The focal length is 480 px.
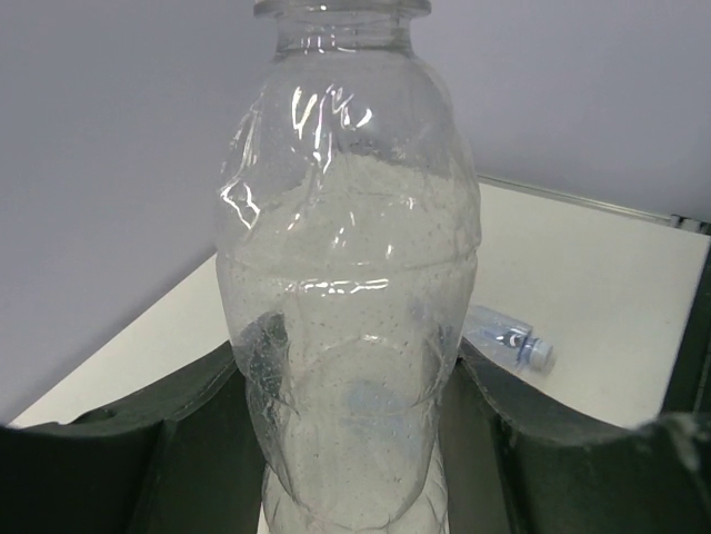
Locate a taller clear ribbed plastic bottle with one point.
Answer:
(350, 278)

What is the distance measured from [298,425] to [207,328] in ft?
2.205

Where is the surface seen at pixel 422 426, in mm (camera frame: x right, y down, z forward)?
(13, 30, 91)

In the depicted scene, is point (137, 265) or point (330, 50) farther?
point (137, 265)

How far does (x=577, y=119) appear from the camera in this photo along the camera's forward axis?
0.775m

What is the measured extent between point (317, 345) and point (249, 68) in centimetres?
81.3

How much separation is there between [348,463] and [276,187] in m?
0.051

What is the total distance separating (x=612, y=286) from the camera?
650mm

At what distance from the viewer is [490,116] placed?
869mm

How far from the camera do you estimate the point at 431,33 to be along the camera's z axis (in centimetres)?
84.1

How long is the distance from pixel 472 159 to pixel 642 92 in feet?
1.067

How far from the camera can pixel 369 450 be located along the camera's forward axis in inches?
3.44

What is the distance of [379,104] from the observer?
80mm

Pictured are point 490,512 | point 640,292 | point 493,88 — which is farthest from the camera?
point 493,88

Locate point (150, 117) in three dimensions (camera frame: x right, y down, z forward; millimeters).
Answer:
(-290, -212, 692)

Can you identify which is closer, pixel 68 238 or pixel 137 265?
pixel 68 238

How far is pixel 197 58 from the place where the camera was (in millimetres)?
720

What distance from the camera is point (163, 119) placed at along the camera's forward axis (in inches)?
27.92
